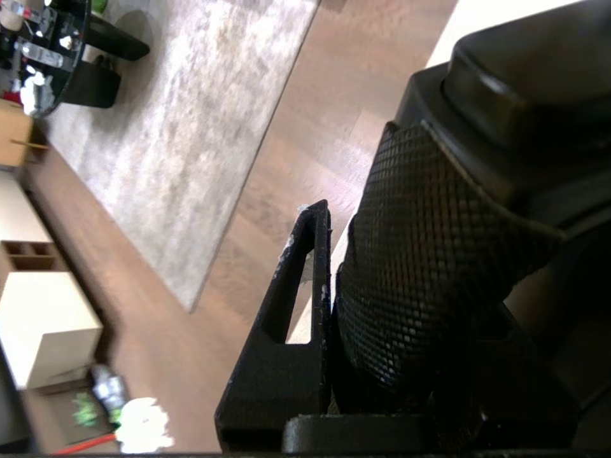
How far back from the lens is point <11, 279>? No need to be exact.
100 inches
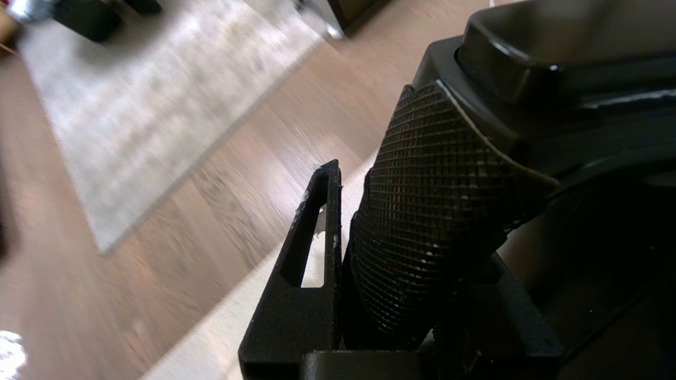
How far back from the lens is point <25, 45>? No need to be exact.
114 inches
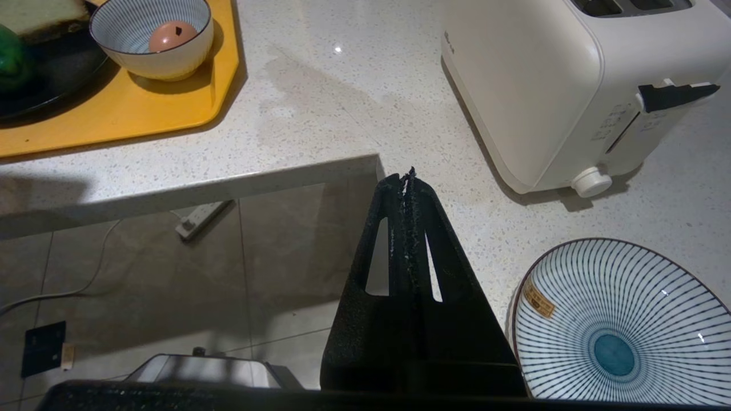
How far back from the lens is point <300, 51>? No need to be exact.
18 inches
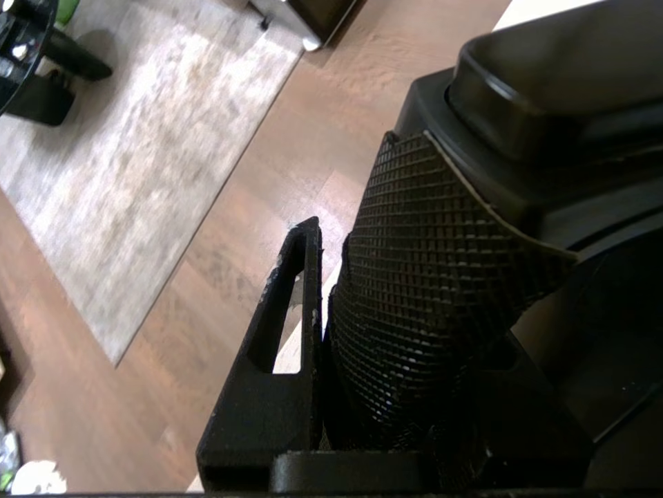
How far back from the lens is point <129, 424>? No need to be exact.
73 inches
